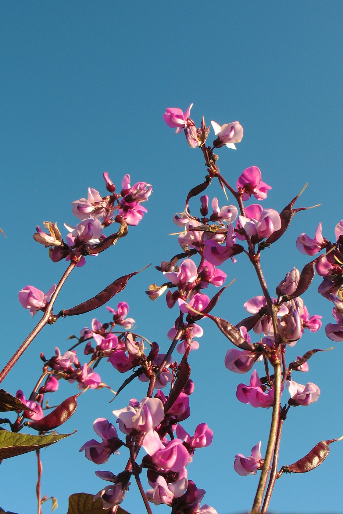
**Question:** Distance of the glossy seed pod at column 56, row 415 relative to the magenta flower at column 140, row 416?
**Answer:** I'd say 0.066 meters.

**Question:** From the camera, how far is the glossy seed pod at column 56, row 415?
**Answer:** Roughly 0.326 meters.

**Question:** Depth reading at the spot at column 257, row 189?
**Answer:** Its depth is about 0.383 meters.

